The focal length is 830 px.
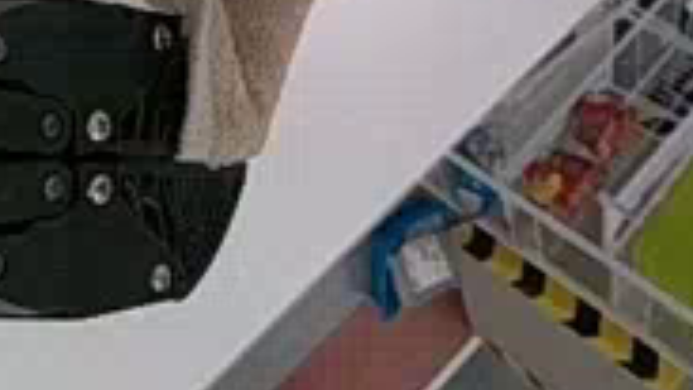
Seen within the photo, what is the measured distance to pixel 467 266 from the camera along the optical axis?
257.3cm

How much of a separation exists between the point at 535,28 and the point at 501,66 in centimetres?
3.5

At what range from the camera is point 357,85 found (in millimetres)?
414

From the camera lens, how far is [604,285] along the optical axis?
206.5 cm

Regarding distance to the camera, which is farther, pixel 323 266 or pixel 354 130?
pixel 323 266

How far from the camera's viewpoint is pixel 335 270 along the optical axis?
2.159m

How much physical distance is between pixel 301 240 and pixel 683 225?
4.077ft

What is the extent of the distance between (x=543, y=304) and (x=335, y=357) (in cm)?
61.5

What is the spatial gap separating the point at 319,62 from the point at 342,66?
0.016m

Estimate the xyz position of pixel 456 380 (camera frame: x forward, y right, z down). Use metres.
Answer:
(3.272, 0.440, 0.733)

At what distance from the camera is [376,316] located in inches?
97.75

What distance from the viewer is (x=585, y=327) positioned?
2156 millimetres

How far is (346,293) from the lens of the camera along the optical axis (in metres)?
2.269

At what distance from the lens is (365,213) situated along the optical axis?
484 mm

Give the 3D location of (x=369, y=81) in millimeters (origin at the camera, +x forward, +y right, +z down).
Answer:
(417, 13, -57)

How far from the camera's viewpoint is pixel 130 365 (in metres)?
0.413

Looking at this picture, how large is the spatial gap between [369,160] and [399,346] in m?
2.304

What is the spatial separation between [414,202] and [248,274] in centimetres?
171.5

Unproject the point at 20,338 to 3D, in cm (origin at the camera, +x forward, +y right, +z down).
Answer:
(35.6, -12.3, 5.5)
